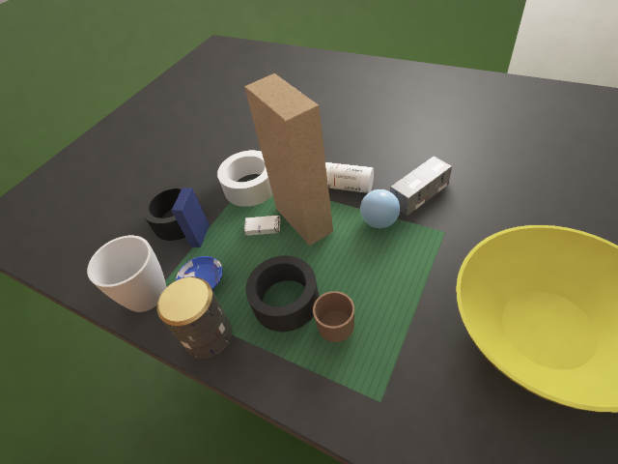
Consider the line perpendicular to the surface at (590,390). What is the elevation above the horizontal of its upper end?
50 degrees
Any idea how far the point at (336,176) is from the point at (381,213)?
5.2 in
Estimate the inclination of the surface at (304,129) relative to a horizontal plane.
90 degrees
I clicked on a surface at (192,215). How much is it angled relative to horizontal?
90 degrees
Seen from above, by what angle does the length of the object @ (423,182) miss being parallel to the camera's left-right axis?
39 degrees
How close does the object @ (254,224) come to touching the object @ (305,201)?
0.3 in
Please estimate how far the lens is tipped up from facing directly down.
41 degrees
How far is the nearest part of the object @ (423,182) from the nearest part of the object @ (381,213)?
0.4 in
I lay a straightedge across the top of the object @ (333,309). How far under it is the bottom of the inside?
1.8 in
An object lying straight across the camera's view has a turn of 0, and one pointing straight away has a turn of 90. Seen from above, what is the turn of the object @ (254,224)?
0 degrees
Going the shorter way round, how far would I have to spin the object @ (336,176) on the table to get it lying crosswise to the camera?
18 degrees
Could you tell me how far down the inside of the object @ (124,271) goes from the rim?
3.7 in
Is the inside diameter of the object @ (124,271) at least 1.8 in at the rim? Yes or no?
Yes
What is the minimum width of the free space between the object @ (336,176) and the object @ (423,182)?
1.6 in
